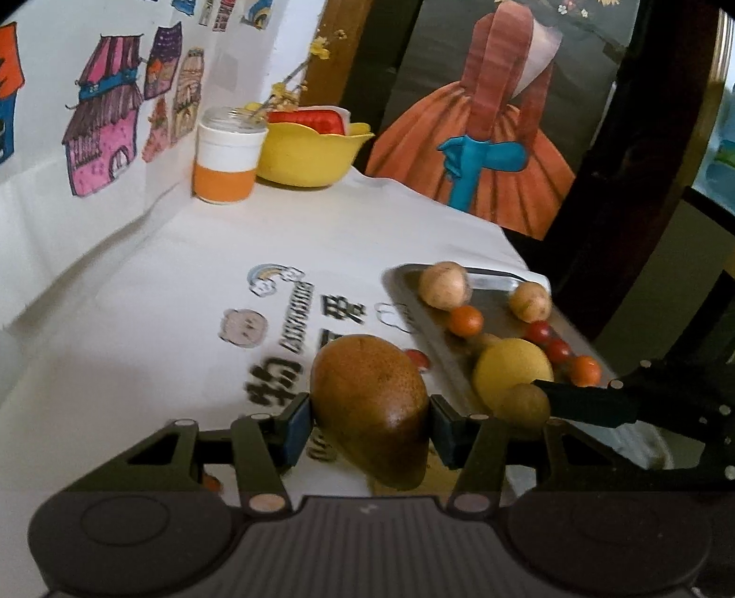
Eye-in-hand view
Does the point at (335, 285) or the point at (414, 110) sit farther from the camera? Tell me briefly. The farther one is the point at (414, 110).
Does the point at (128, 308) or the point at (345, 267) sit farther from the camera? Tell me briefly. The farther one is the point at (345, 267).
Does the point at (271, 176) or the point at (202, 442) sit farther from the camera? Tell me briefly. The farther one is the point at (271, 176).
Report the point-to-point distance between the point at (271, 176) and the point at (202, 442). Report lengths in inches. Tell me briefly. About 17.0 inches.
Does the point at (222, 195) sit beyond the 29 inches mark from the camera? No
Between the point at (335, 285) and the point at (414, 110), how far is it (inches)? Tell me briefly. Roughly 25.9 inches in a straight line.
